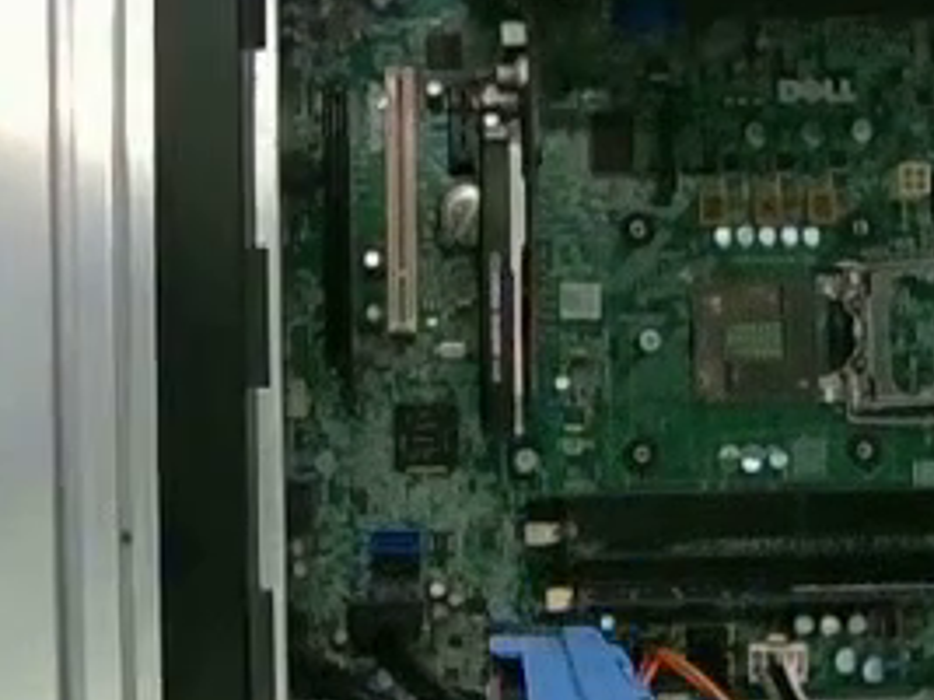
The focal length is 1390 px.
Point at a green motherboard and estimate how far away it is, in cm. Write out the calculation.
Location: (753, 327)
Opposite edges: (645, 643), (663, 31)
Span in the image = sqrt((663 - 645)**2 + (643 - 31)**2) = 612 px
True span ~ 20.4 cm
Distance from the camera = focal length * true span / span in the image = 1390 * 20.4 / 612 = 46.3 cm
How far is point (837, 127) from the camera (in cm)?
46.8
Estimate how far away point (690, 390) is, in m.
0.47
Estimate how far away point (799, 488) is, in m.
0.47
